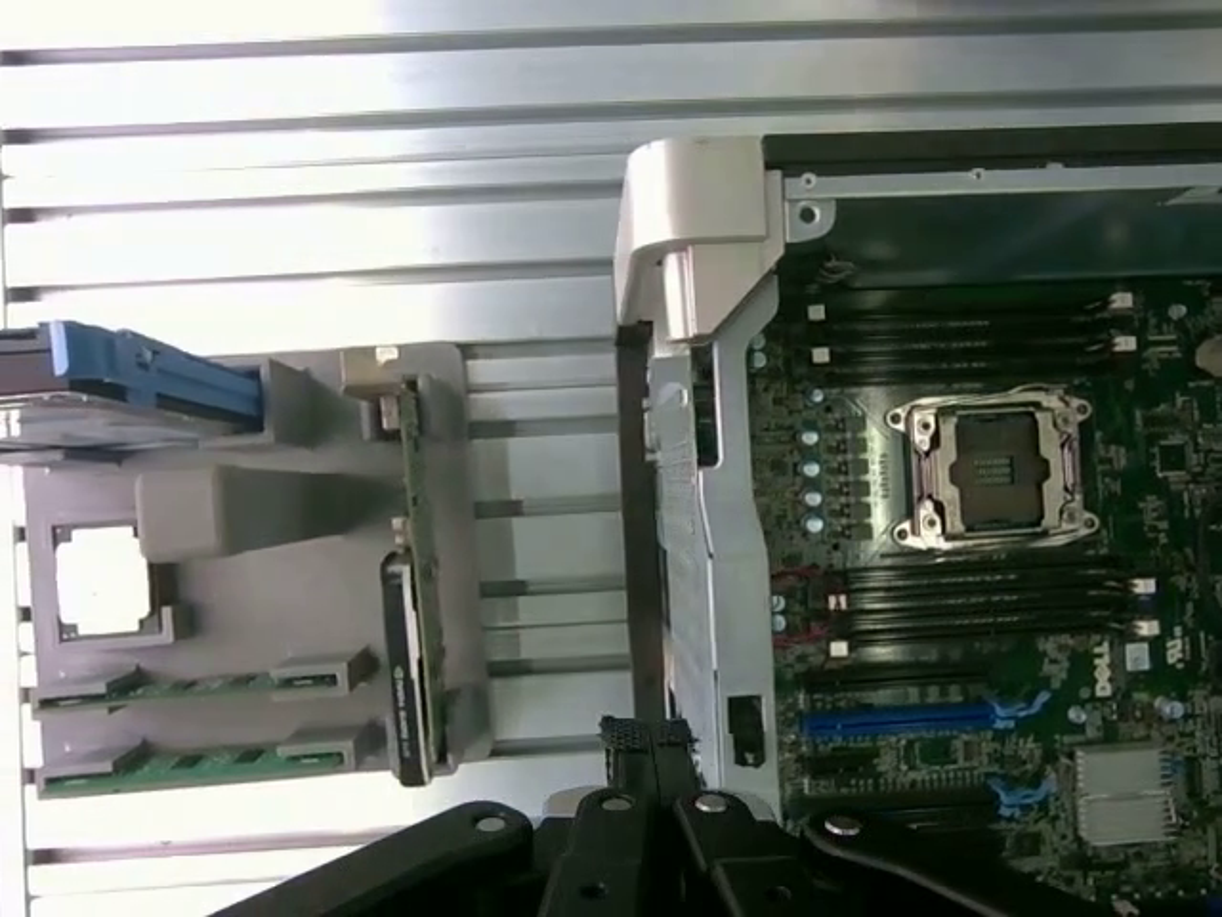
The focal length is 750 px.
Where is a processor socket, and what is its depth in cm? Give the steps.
Position in the image: (995, 457)
Edge pixels: (914, 472), (1078, 464)
Size in the image = sqrt((1078 - 914)^2 + (472 - 464)^2) = 164 px
Physical size ≈ 8.1 cm
Distance from the camera = focal length * physical size / size in the image = 750 * 8.1 / 164 = 37.0 cm
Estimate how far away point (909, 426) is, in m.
0.361
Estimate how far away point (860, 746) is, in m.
0.359
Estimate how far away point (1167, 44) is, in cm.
39.0
